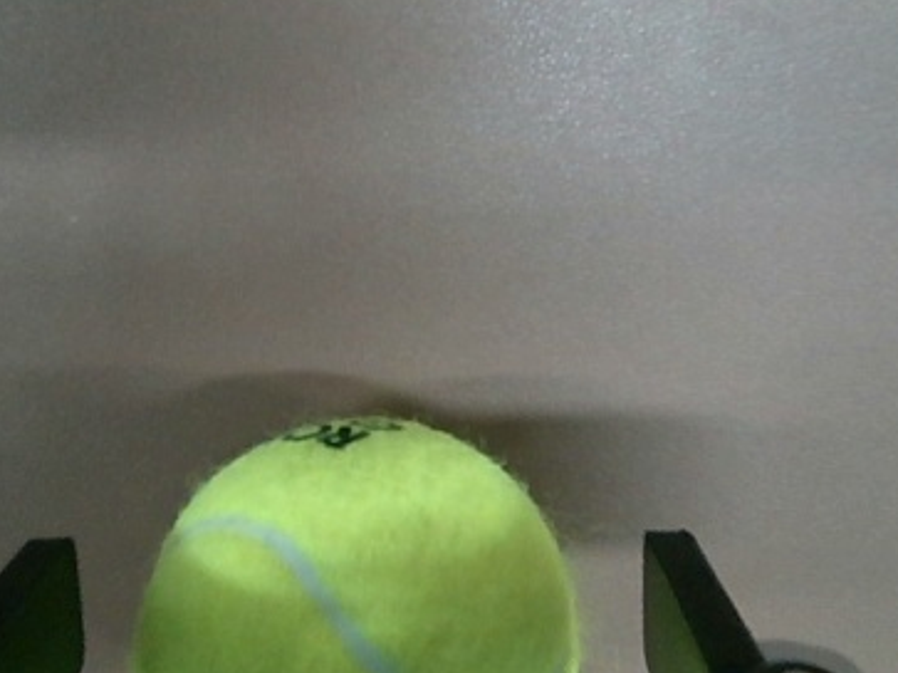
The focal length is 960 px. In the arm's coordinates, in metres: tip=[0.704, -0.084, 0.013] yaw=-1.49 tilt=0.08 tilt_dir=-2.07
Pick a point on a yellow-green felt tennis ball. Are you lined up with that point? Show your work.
Yellow-green felt tennis ball: pixel (357, 602)
Where the gripper would land: (363, 555)
Error right in the image: about -0.001 m
Error up in the image: about 0.014 m (measured parallel to the ground, though from here the point appears below the landing spot)
Image right, in the arm's axes = (cos(yaw), sin(yaw)) = (cos(-1.49), sin(-1.49)) = (0.081, -0.997)
Image up, in the arm's axes = (-sin(yaw), cos(yaw)) = (0.997, 0.081)
Move = error right * image right + error up * image up = -0.001 * (0.081, -0.997) + 0.014 * (0.997, 0.081) = (0.014, 0.002) m
Goal = tip + move = (0.704, -0.084) + (0.014, 0.002) = (0.718, -0.082) m
Length of the move = sqrt(0.014^2 + 0.002^2) = 0.014 m
Lined up (within 0.02 m)? 0.014 < 0.02, so yes
